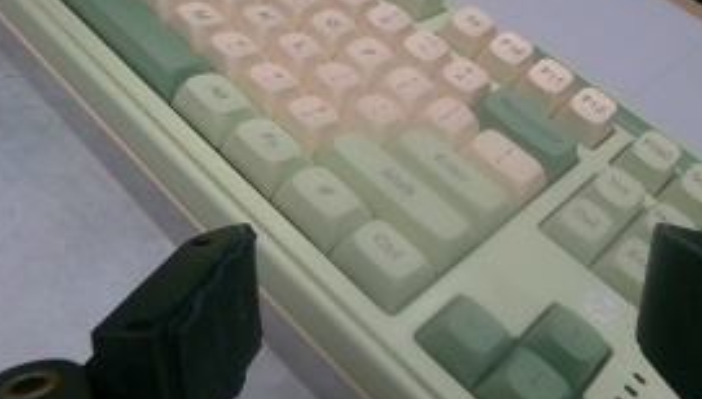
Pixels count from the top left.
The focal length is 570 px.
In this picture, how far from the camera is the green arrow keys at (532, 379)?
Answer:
Estimated at 12 cm.
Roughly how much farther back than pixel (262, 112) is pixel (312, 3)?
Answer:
Depth difference is 4 cm.
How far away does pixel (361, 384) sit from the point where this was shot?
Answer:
Looks like 14 cm.
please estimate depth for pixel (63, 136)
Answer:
Somewhere near 19 cm.
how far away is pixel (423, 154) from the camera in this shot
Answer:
It's 17 cm away.
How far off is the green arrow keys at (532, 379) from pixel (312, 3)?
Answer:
I get 15 cm.
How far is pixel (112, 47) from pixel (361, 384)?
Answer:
13 cm
